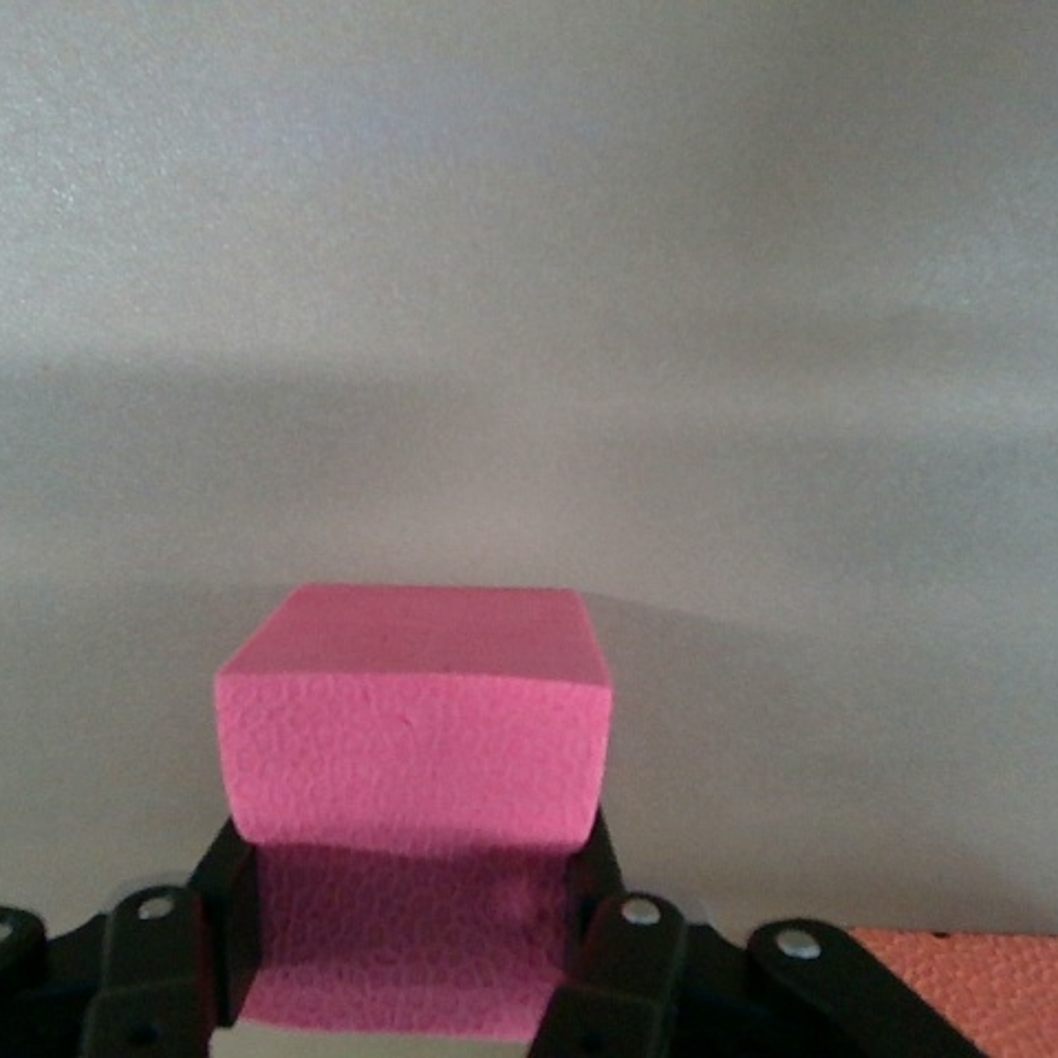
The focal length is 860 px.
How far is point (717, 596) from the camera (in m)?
0.184
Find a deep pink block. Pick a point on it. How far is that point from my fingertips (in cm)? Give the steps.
Where the fingertips would meet: at (420, 861), depth ≈ 16.4 cm
Deep pink block: at (415, 732), depth ≈ 12.9 cm
Forward = object depth - fingertip depth = 12.9 - 16.4 = -3.5 cm
Right of the fingertips ≈ 0.2 cm
Down from the fingertips ≈ -3.3 cm
Distance = √(forward² + right² + down²) = √((-3.5)² + 0.2² + (-3.3)²) = 4.8 cm
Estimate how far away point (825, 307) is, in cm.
17.0
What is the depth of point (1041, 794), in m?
0.194
